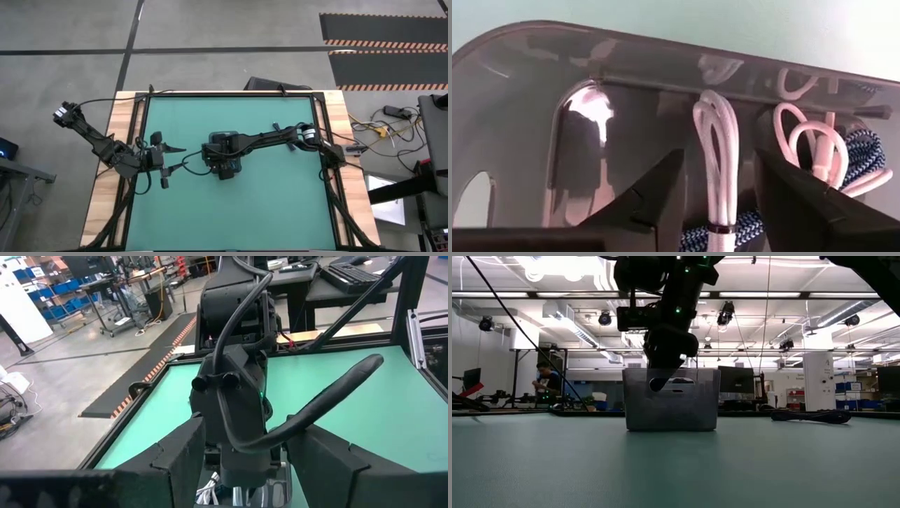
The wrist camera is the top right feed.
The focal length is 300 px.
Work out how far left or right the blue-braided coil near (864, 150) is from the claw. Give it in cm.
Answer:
right 7.6 centimetres
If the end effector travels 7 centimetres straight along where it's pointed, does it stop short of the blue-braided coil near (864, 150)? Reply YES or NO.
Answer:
NO
